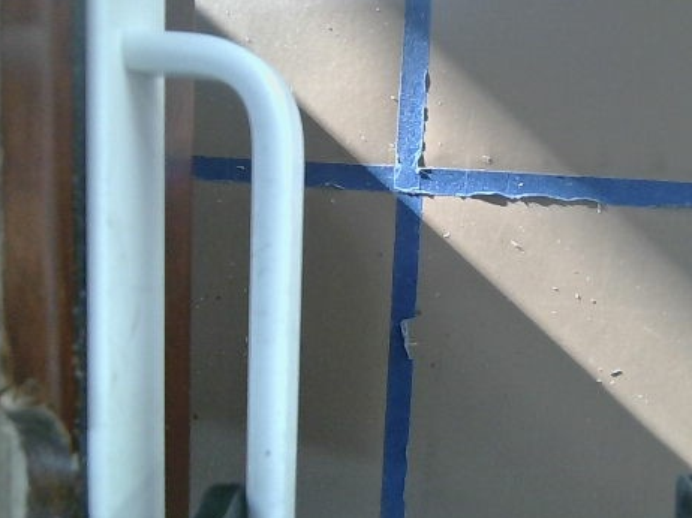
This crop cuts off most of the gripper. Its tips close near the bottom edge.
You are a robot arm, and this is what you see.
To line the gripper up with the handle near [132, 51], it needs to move 6.1 cm to the left.
